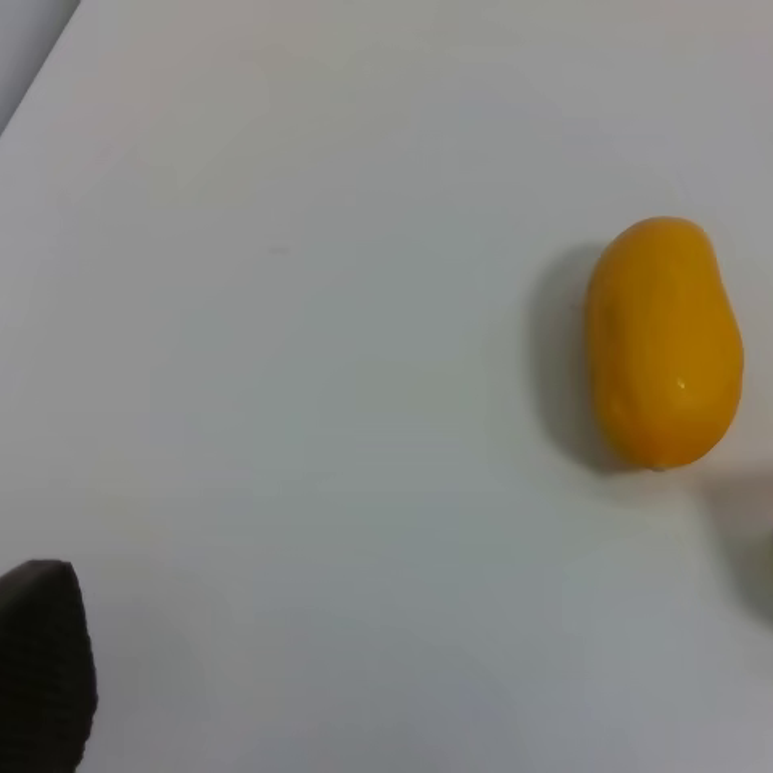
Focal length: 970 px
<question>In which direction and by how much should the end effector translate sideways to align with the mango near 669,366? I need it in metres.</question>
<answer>About 0.063 metres to the right, I think.</answer>
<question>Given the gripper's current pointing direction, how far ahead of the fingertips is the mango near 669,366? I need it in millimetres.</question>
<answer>184 millimetres more.</answer>
